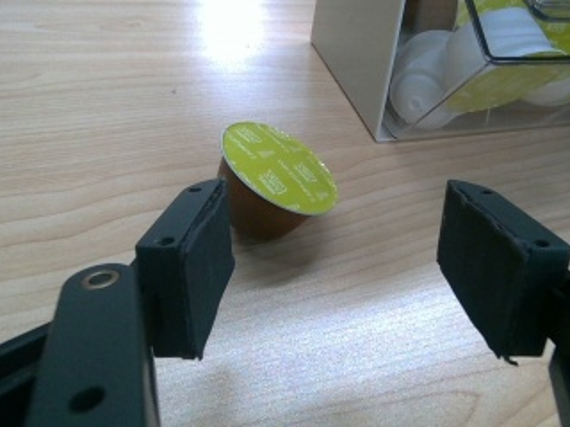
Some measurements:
How far apart are the capsule at pixel 276,182 and the point at 9,84 in real space, point to point (millimetres)?
Answer:
The distance is about 181 mm.
Find the distance between the capsule at pixel 276,182 and the camera. (in millimetres)
Answer:
The depth is 145 mm.
What's the distance from my viewpoint to the point at 41,289 (millimetres)?
Answer:
About 149 mm from the camera.
What distance is the point at 214,205 from the camera at (millimetres)?
Answer:
That's 95 mm.
Could you estimate how far the point at 515,340 is from the camera (millimetres)?
Answer:
Approximately 78 mm.
closest to cam between the point at 9,84 and the point at 307,346?
Answer:
The point at 307,346 is closer.
Need to know the nearer one: the point at 317,132 or the point at 218,363.
Answer:
The point at 218,363, by the look of it.
